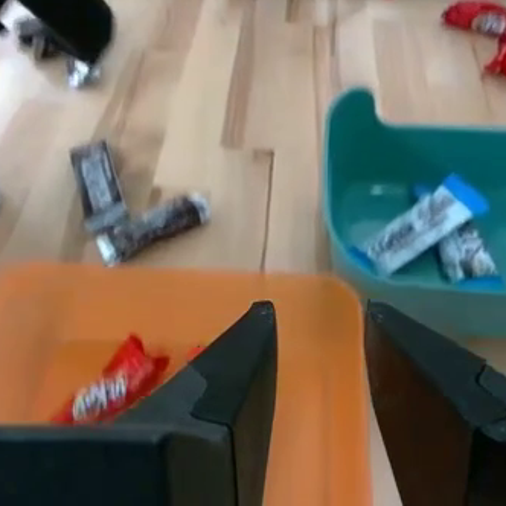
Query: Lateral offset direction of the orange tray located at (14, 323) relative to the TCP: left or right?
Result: left
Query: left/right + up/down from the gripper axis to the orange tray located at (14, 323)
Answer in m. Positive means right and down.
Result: -0.146, 0.073
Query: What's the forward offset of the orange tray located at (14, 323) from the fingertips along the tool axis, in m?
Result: 0.125
